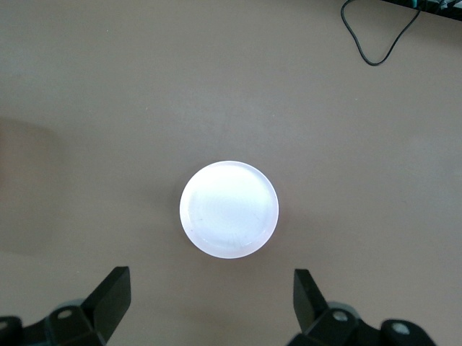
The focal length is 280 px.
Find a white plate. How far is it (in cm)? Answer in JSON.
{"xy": [228, 205], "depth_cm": 53.4}
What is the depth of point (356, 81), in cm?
52.1
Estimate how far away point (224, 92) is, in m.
0.525
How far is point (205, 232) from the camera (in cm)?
53.8
